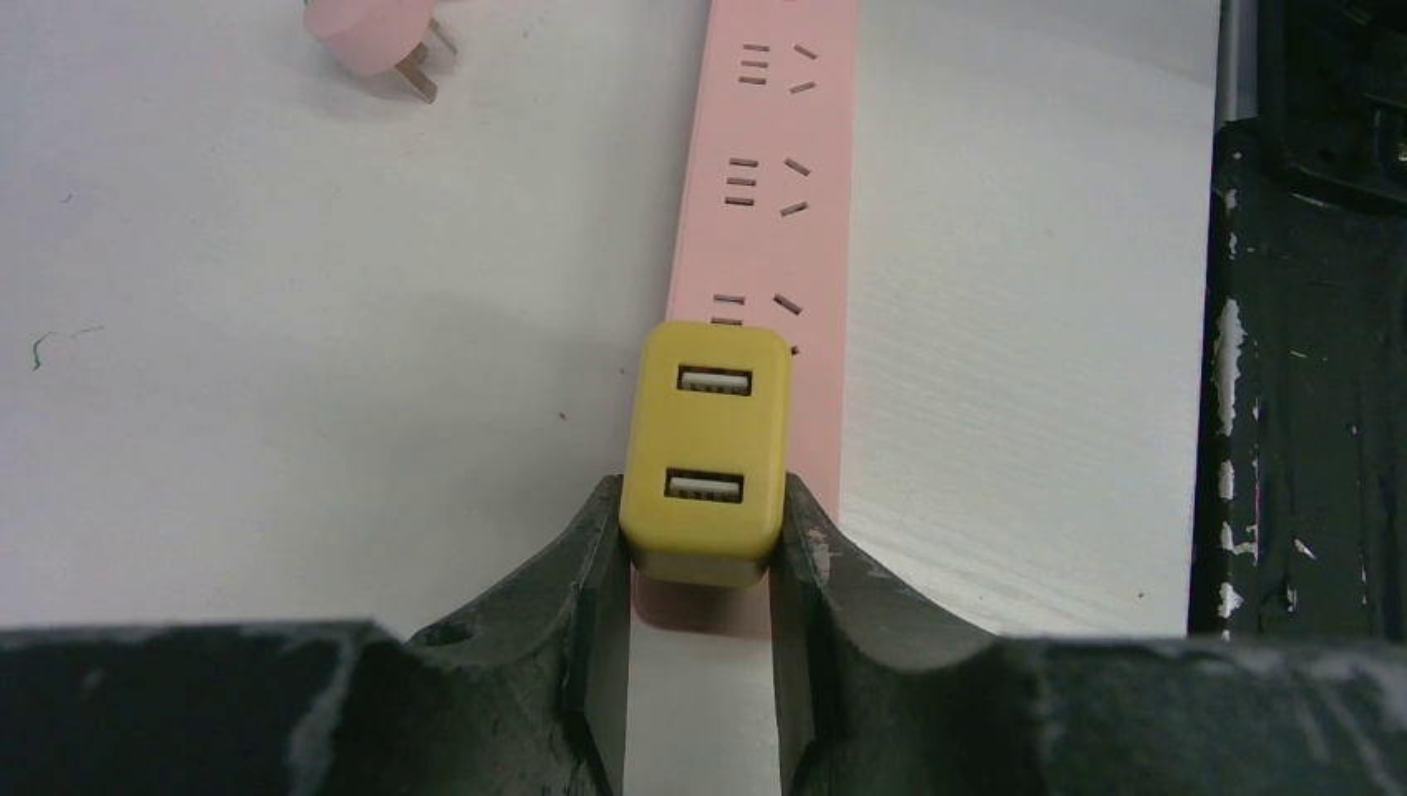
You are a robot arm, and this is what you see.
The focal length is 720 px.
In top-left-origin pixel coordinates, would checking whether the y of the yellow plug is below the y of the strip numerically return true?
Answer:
no
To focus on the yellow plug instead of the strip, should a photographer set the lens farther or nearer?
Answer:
nearer
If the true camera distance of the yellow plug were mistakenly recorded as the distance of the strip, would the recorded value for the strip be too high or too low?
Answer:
too low
